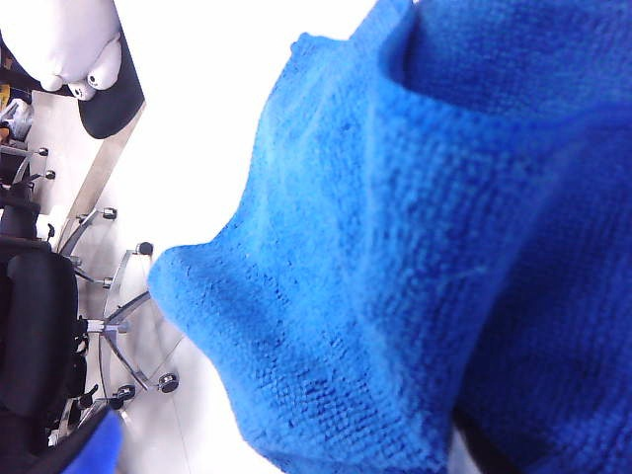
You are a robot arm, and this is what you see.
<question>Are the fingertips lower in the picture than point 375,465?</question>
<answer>No.</answer>
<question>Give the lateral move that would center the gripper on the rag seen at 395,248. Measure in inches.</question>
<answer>I'd say 1.0 inches to the right.</answer>
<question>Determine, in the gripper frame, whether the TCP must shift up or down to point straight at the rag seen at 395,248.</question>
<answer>It's up.</answer>
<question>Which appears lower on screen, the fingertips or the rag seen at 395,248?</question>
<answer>In the image, the fingertips appear lower than the rag seen at 395,248.</answer>
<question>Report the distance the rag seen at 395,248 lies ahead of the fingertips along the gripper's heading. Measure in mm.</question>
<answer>20 millimetres or so.</answer>
